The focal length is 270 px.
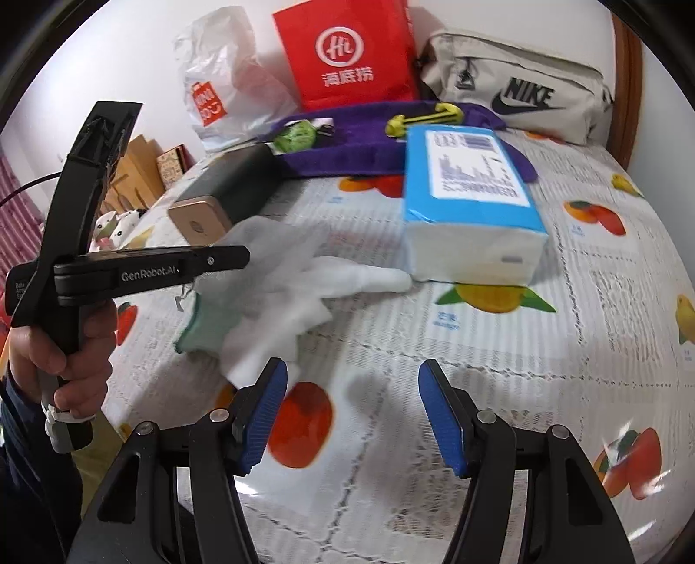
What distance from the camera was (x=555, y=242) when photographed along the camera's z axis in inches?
7.10

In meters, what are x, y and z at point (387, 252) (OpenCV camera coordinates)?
(0.027, -0.034, 0.208)

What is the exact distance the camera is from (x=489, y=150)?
0.175 meters

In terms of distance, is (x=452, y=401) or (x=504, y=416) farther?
(x=504, y=416)

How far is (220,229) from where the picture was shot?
23.2 cm

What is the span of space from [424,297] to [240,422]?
13.9cm

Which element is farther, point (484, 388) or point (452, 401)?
point (484, 388)

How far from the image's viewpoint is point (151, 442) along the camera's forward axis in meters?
0.055

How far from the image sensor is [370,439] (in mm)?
128

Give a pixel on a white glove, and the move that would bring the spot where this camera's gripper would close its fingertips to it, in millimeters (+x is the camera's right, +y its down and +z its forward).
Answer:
[305,286], offset (-32, -43, 41)

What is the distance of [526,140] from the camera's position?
30.3cm

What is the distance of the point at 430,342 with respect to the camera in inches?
6.13

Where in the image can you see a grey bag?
(520, 91)

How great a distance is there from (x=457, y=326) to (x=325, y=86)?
1.630ft

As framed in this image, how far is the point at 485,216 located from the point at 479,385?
9.5 cm

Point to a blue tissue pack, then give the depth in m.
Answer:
(469, 208), 0.138 m

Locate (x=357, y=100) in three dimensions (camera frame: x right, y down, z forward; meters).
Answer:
(0.008, -0.366, 0.406)

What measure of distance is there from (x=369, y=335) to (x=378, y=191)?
16.3 cm

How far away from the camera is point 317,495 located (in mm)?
113

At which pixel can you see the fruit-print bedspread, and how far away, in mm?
[478,347], 146 mm

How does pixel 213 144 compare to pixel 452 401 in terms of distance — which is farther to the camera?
pixel 213 144
